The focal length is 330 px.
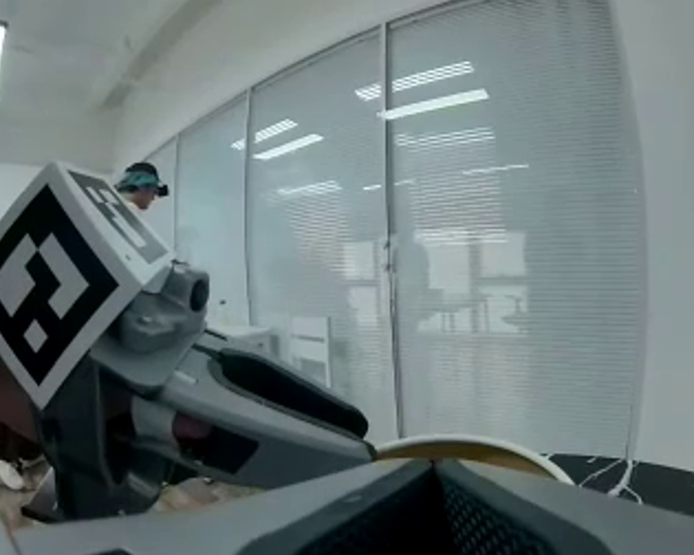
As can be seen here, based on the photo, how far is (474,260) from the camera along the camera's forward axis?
4.267 ft

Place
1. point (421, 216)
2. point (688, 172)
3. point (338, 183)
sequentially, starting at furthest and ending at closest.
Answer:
point (338, 183) > point (421, 216) > point (688, 172)

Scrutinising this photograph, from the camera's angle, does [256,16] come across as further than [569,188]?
Yes

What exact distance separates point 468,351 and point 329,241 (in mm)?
904

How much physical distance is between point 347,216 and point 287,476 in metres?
1.614

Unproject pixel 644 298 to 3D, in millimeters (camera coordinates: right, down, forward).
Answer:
(1047, 65, 880)

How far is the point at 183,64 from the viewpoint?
9.224ft

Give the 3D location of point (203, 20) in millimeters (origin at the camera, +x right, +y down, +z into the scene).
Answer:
(-1416, -2285, 2666)

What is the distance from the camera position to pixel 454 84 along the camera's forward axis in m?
1.327

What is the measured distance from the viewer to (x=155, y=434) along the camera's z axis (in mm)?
125

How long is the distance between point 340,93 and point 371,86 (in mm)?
197

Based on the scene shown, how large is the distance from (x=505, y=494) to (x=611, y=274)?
127.4cm

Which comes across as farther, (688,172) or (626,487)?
(688,172)

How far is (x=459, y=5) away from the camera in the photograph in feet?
4.224

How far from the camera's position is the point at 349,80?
1.687 m

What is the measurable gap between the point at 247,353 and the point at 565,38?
5.272 ft

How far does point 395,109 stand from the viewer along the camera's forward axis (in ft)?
4.978

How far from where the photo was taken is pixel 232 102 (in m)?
2.333

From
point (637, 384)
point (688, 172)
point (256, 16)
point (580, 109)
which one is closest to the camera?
point (688, 172)

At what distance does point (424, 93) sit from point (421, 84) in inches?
2.02

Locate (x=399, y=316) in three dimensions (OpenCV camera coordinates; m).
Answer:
(0.241, 0.180, 1.533)

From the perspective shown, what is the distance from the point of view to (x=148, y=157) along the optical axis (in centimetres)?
318.3

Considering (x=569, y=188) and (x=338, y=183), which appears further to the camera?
(x=338, y=183)
